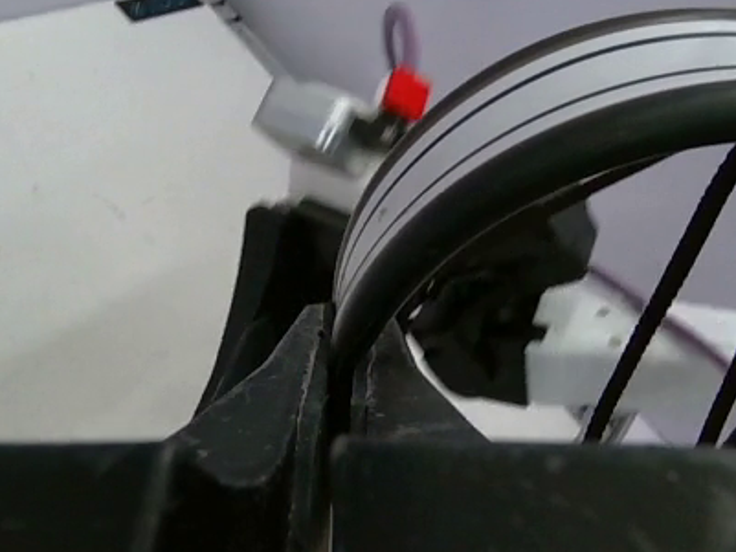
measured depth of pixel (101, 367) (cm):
58.3
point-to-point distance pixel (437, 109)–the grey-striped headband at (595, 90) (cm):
3.0
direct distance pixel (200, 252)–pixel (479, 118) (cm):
60.6
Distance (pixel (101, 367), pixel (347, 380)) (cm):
51.5
